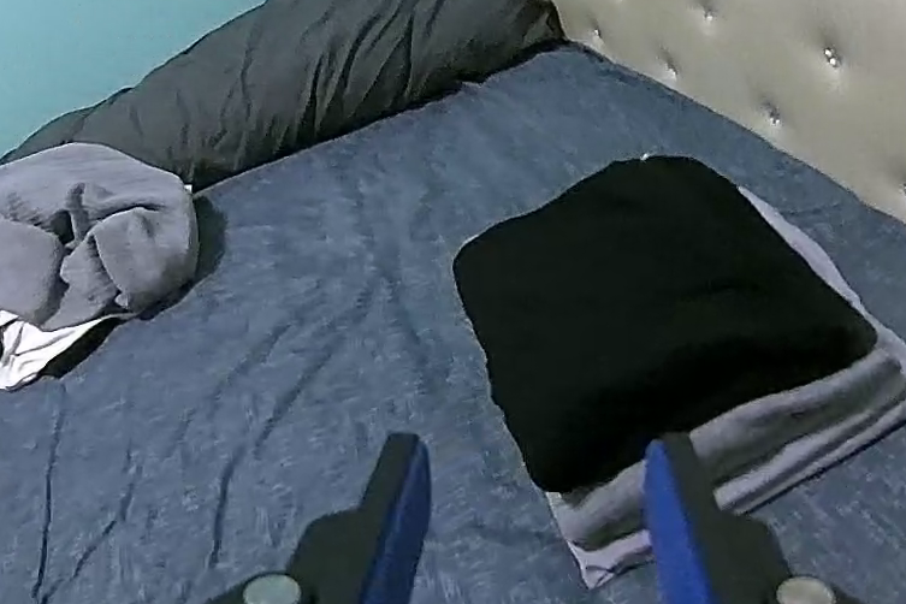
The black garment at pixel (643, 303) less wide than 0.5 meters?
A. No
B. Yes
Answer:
B
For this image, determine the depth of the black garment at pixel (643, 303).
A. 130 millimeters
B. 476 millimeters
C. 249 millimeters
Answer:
B
